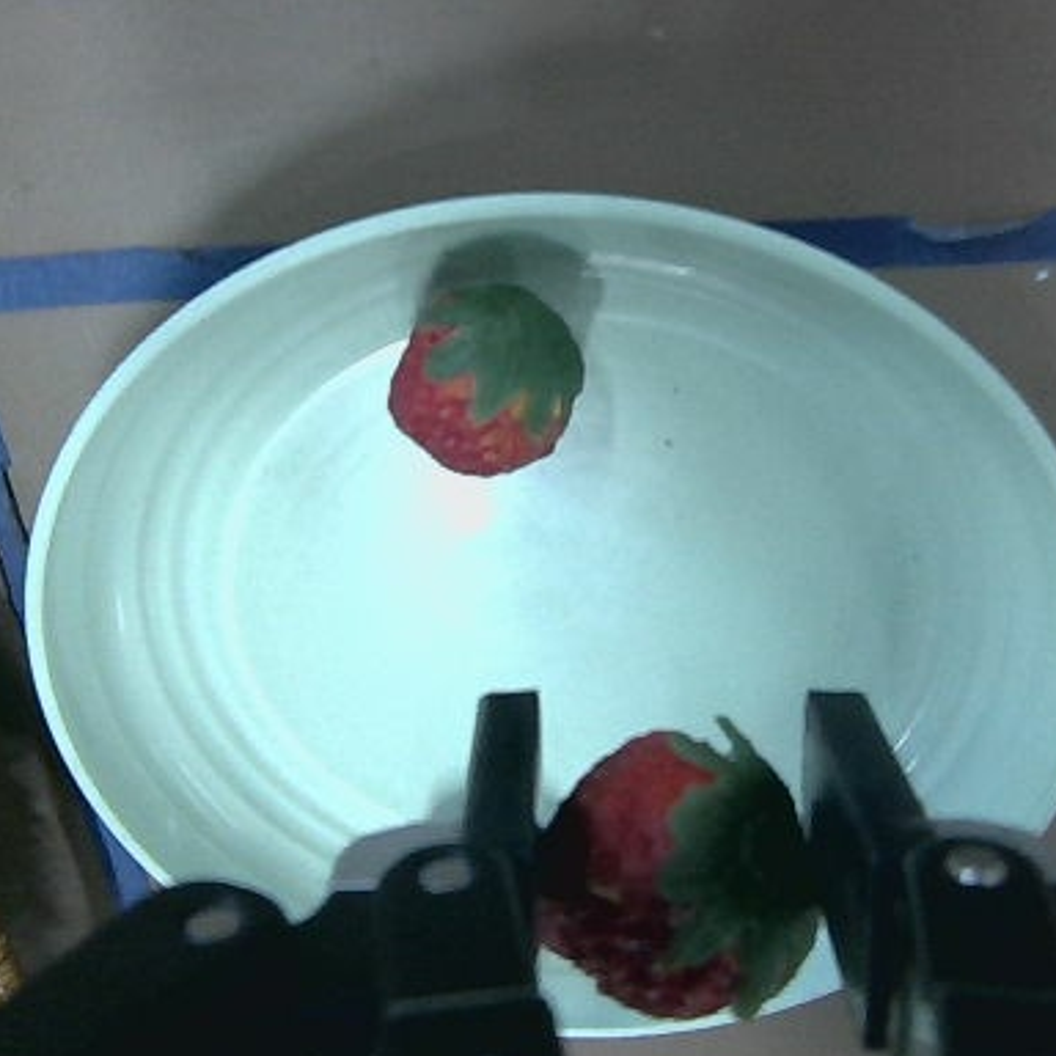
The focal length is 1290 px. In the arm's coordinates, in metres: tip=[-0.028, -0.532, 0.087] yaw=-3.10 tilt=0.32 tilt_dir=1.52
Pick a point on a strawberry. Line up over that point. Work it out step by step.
Strawberry: pixel (677, 886)
Spot straight below the gripper: (678, 761)
Error right in the picture ≈ -0.001 m
Error up in the picture ≈ 0.005 m (as if seen from straight overhead; perspective puts the point's pixel below the landing spot)
Picture right, in the arm's axes = (cos(yaw), sin(yaw)) = (cos(-3.10), sin(-3.10)) = (-0.999, -0.042)
Picture up, in the arm's axes = (-sin(yaw), cos(yaw)) = (0.042, -0.999)
Move = error right × picture right + error up × picture up = -0.001 × (-0.999, -0.042) + 0.005 × (0.042, -0.999) = (0.001, -0.005) m
New position = tip + move = (-0.028, -0.532) + (0.001, -0.005) = (-0.027, -0.537) m
Distance to move = √(0.001² + (-0.005)²) = 0.005 m
Lined up before moving (within 0.02 m)? 0.005 < 0.02, so yes
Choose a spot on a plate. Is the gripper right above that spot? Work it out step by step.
Plate: pixel (793, 496)
Spot straight below the gripper: (678, 761)
Error right in the picture ≈ 0.022 m
Error up in the picture ≈ -0.013 m (as if seen from straight overhead; perspective puts the point's pixel above the landing spot)
Picture right, in the arm's axes = (cos(yaw), sin(yaw)) = (cos(-3.10), sin(-3.10)) = (-0.999, -0.042)
Picture up, in the arm's axes = (-sin(yaw), cos(yaw)) = (0.042, -0.999)
Move = error right × picture right + error up × picture up = 0.022 × (-0.999, -0.042) + (-0.013) × (0.042, -0.999) = (-0.023, 0.012) m
New position = tip + move = (-0.028, -0.532) + (-0.023, 0.012) = (-0.051, -0.520) m
Distance to move = √((-0.023)² + 0.012²) = 0.026 m
Lined up (within 0.02 m)? 0.026 ≥ 0.02, so no
